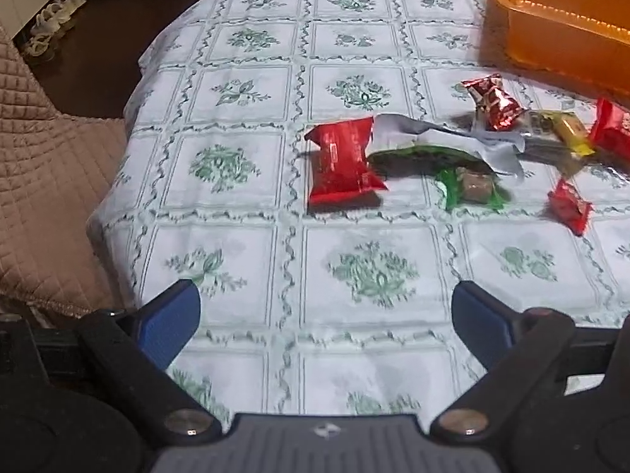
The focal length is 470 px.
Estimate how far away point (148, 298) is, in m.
0.270
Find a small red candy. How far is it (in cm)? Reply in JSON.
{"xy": [346, 175], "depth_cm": 31.1}
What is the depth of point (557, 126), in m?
0.330
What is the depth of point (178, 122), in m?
0.380
